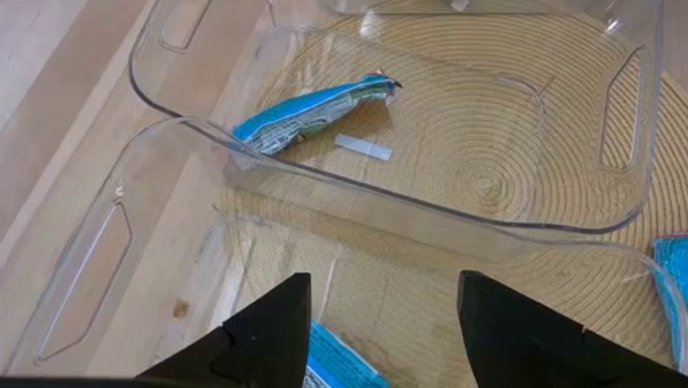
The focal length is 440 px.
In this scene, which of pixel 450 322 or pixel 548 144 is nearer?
pixel 450 322

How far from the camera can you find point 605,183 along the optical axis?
32.0 centimetres

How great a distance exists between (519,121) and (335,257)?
0.173m

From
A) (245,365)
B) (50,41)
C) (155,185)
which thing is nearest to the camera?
(245,365)

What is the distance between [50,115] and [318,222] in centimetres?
22.2

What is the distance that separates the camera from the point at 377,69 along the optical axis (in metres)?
0.345

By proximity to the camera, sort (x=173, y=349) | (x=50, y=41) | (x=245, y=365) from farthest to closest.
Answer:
(x=50, y=41), (x=173, y=349), (x=245, y=365)

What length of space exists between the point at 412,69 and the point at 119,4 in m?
0.251

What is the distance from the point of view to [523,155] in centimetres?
32.3

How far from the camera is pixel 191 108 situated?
330mm

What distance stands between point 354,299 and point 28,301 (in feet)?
0.698

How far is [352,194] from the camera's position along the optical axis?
307 mm

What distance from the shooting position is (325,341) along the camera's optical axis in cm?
24.7

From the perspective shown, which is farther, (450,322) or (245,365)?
(450,322)

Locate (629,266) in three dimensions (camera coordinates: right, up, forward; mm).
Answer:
(194, -49, 298)

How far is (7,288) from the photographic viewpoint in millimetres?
275

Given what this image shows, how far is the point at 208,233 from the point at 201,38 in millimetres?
167

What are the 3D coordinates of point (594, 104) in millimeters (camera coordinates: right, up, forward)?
(193, 69, 343)

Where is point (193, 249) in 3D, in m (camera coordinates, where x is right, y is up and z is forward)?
(-0.102, -0.038, 0.289)

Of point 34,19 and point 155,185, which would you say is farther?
point 34,19

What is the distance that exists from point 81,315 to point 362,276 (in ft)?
0.603

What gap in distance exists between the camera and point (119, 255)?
286mm

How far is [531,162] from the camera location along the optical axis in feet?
1.055
